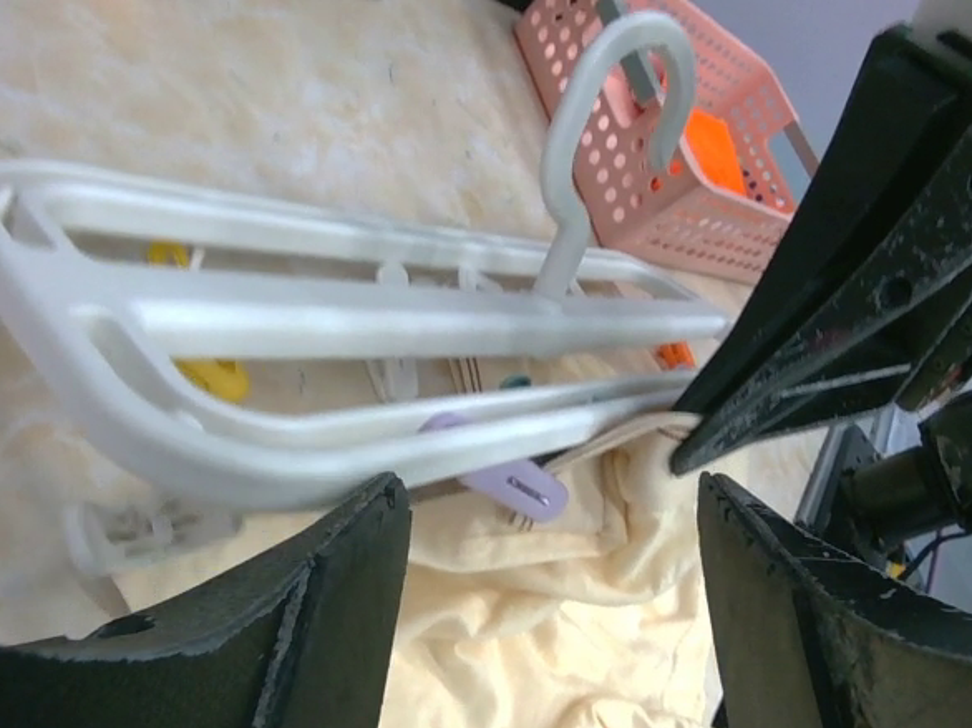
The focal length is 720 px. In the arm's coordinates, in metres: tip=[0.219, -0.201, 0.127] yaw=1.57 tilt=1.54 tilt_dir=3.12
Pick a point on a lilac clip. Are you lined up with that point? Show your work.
Lilac clip: pixel (518, 485)
Where the gripper would land if it went straight down: (317, 639)
Error right in the image ≈ 0.020 m
Error up in the image ≈ 0.027 m
Image right, in the arm's axes = (cos(yaw), sin(yaw)) = (cos(1.57), sin(1.57)) = (0.001, 1.000)
Image up, in the arm's axes = (-sin(yaw), cos(yaw)) = (-1.000, 0.001)
Move = error right × image right + error up × image up = 0.020 × (0.001, 1.000) + 0.027 × (-1.000, 0.001) = (-0.027, 0.020) m
Target = tip + move = (0.219, -0.201) + (-0.027, 0.020) = (0.192, -0.181) m
Length of the move = √((-0.027)² + 0.020²) = 0.034 m
Lined up (within 0.02 m)? 0.034 ≥ 0.02, so no
